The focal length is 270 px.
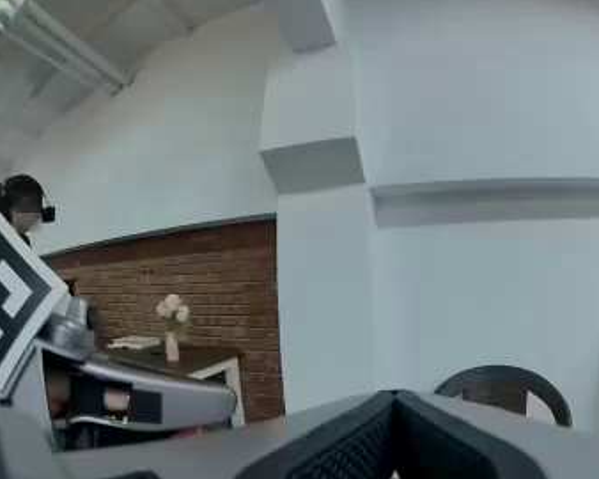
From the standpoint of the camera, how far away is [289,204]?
4.081 feet

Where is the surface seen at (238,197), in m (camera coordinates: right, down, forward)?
(-0.320, -0.215, 1.456)

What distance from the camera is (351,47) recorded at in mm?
1139

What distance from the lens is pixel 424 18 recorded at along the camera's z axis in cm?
118.5

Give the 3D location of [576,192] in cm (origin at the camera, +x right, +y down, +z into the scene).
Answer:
(129.5, -27.2, 83.0)

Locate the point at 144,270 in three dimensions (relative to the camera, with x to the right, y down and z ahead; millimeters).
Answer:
(-1104, 198, 1911)

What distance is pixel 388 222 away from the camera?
3.980ft

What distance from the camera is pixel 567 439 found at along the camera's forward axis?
36 mm

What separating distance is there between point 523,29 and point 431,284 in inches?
61.05

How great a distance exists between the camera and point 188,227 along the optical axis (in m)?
1.646

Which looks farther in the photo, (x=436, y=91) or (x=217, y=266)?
(x=217, y=266)

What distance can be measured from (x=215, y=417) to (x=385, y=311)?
3.606ft

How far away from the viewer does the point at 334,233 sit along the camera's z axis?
3.690 feet

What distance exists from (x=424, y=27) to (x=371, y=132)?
757 millimetres

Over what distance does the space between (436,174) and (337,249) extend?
0.526 m

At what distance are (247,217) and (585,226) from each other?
5.599 ft

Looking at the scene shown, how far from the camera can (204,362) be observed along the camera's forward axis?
126.6cm

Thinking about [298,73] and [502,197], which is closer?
[502,197]

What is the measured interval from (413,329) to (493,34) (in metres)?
1.630

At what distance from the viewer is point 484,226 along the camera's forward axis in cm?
101.3

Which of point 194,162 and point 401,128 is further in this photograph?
point 194,162
